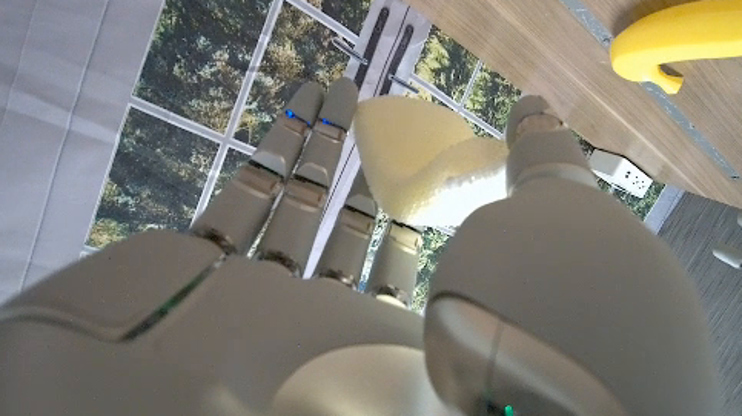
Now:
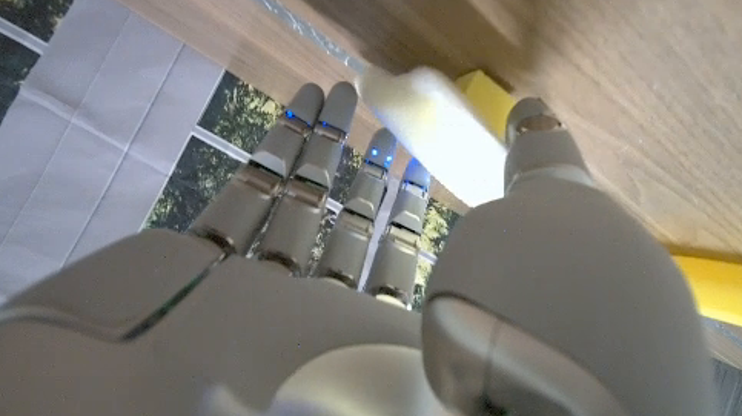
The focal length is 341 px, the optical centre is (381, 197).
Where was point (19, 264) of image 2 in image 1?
[44, 69]
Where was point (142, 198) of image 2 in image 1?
[146, 7]
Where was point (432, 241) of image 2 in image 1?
[433, 71]
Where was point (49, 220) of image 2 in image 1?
[62, 25]
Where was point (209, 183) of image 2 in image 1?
out of view
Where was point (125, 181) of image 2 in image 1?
out of view
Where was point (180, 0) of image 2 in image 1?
out of view
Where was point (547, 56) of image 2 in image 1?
out of view
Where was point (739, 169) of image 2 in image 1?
out of view
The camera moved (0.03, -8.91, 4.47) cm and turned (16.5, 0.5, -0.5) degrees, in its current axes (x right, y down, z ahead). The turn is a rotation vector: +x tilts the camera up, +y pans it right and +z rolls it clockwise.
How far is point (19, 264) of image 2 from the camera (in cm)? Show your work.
Match in image 1: (44, 69)
Lens distortion: small, but non-square pixels can throw off triangulation
Depth by eye ≈ 36.4 cm
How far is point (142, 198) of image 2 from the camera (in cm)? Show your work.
Match in image 1: (146, 7)
Lens distortion: small, but non-square pixels can throw off triangulation
Depth by eye ≈ 40.0 cm
